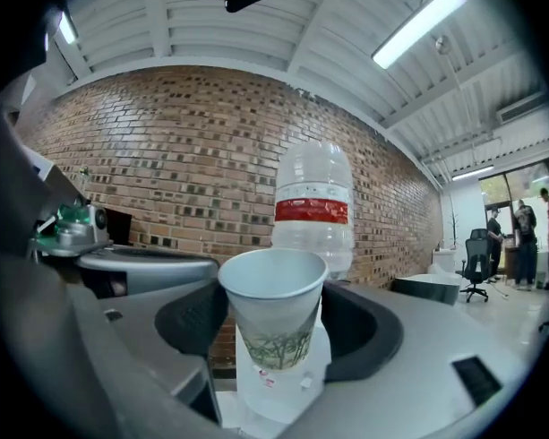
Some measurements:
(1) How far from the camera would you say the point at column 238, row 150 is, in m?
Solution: About 0.738m
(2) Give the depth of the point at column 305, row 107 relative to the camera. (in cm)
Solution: About 95.4cm
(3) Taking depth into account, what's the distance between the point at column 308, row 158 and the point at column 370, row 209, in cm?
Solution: About 105.5cm
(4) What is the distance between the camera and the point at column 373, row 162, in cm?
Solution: About 116.5cm
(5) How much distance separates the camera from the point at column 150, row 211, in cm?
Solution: About 55.9cm
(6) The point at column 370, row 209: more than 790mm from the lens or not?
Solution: Yes
